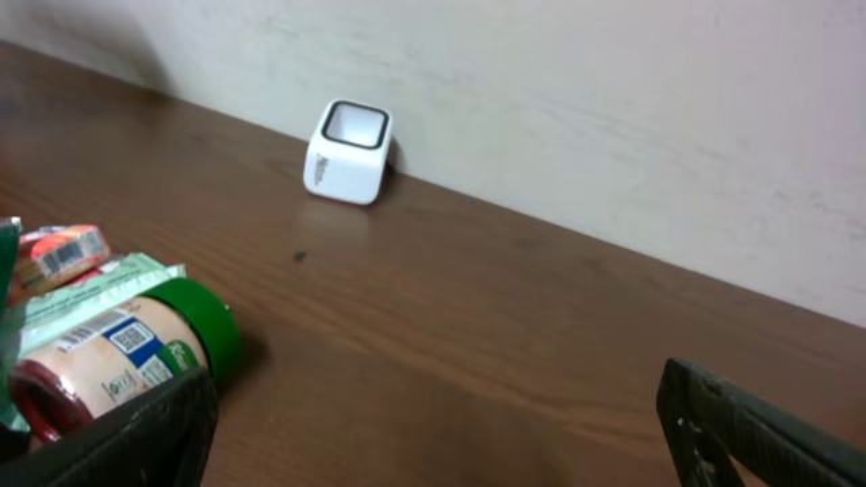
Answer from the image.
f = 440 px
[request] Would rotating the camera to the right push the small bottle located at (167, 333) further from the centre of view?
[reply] yes
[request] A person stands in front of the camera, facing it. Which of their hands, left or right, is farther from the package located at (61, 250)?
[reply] left
